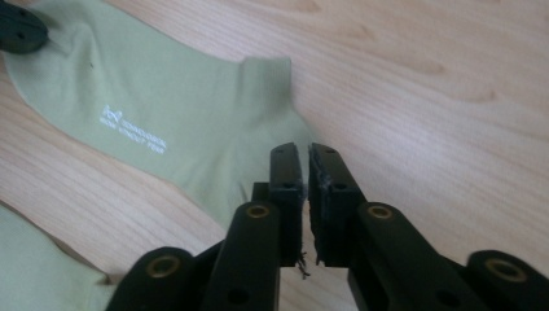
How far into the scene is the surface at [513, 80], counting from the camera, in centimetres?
16.9 cm
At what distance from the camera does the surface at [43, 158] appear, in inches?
6.3 in
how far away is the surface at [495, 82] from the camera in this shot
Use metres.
0.169 m
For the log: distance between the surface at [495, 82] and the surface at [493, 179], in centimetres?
5.9 cm
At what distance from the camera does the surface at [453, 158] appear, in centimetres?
16.2 cm
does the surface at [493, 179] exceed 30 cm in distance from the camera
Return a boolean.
false
